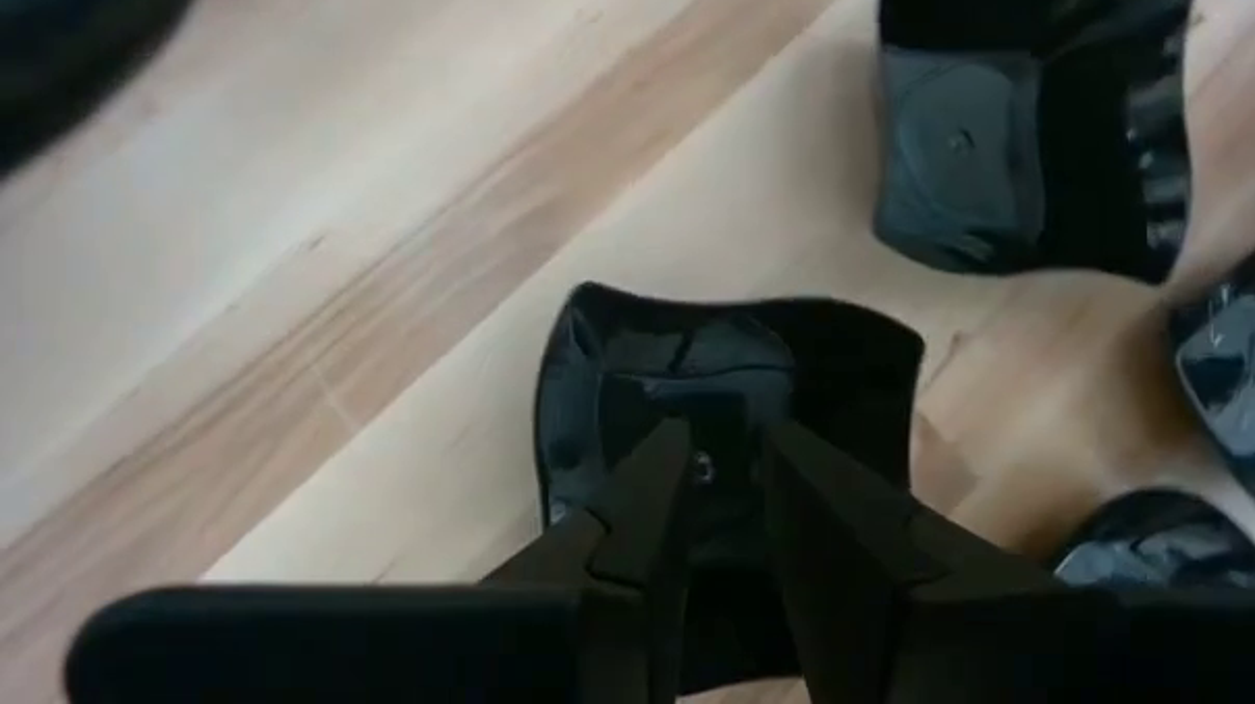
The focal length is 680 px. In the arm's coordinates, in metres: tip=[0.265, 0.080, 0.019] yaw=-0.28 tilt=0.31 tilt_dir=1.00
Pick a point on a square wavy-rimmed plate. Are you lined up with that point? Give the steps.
Square wavy-rimmed plate: pixel (715, 405)
Going straight down, the gripper lands at: (706, 422)
Gap right in the image: about 0.002 m
Gap up in the image: about 0.004 m
Image right, in the arm's axes = (cos(yaw), sin(yaw)) = (cos(-0.28), sin(-0.28)) = (0.961, -0.276)
Image up, in the arm's axes = (-sin(yaw), cos(yaw)) = (0.276, 0.961)
Move = gap right * image right + gap up * image up = 0.002 * (0.961, -0.276) + 0.004 * (0.276, 0.961) = (0.003, 0.003) m
Target = tip + move = (0.265, 0.080) + (0.003, 0.003) = (0.268, 0.083) m
Distance to move = sqrt(0.003^2 + 0.003^2) = 0.004 m
Lined up (within 0.02 m)? 0.004 < 0.02, so yes
